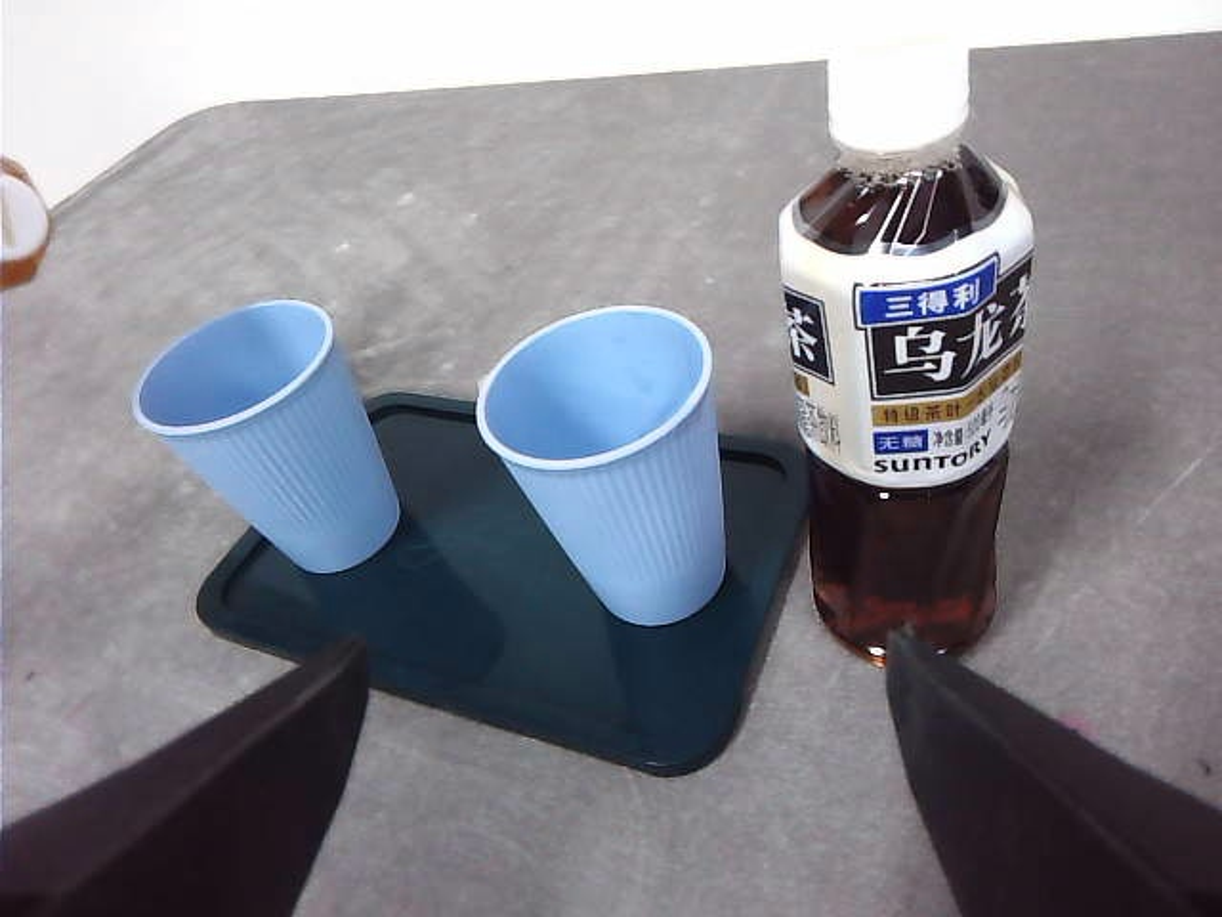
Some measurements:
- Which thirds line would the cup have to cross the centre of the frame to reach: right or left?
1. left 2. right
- 2. right
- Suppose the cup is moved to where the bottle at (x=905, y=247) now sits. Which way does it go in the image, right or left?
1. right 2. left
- 1. right
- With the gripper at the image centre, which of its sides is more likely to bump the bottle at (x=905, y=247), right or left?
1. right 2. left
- 1. right
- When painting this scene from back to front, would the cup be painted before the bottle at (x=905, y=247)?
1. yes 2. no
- 1. yes
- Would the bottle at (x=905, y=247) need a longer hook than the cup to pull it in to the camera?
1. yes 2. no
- 2. no
